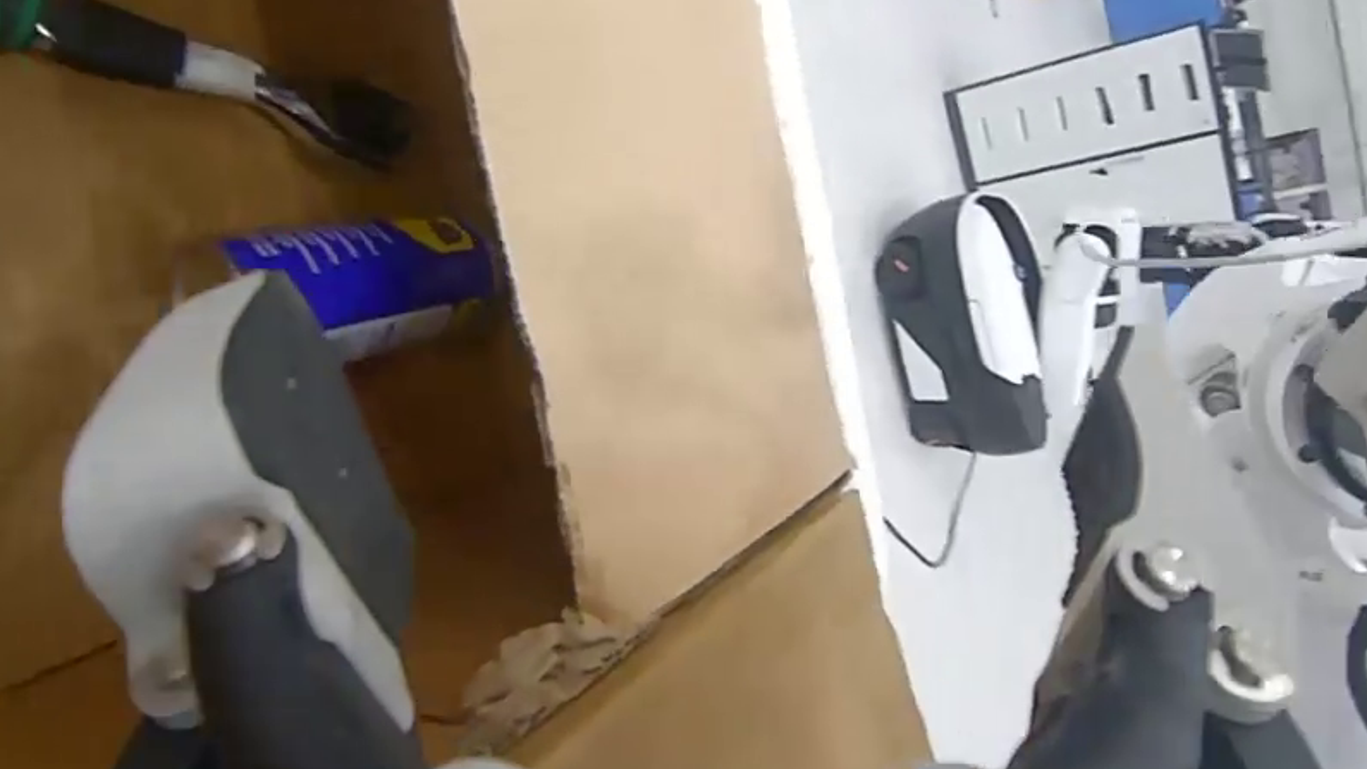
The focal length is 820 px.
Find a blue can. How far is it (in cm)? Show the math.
Pixel: (377, 286)
Edges: (353, 224), (366, 355)
Apparent size = √((366 - 353)² + (355 - 224)²) = 132 px
True size ≈ 4.3 cm
Depth = focal length × true size / apparent size = 820 × 4.3 / 132 = 26.7 cm
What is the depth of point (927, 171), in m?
2.762
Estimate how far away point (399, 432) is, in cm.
30.1
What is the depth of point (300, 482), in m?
0.085
